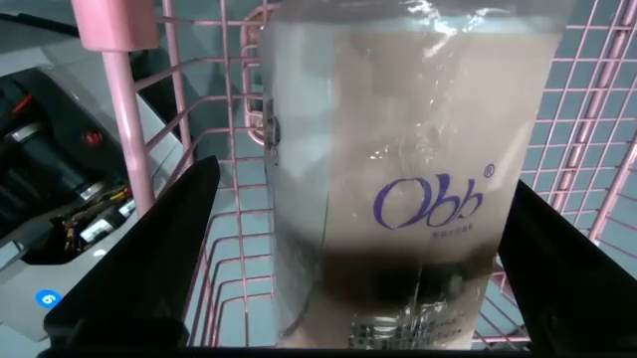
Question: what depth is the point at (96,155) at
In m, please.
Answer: approx. 0.611 meters

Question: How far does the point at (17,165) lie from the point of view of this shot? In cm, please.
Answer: approx. 58.3 centimeters

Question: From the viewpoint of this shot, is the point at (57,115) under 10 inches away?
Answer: no

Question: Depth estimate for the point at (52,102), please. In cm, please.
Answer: approx. 56.1 centimeters

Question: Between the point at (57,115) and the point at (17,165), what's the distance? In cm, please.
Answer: approx. 11.8 centimeters

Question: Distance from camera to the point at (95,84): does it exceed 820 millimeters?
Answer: no

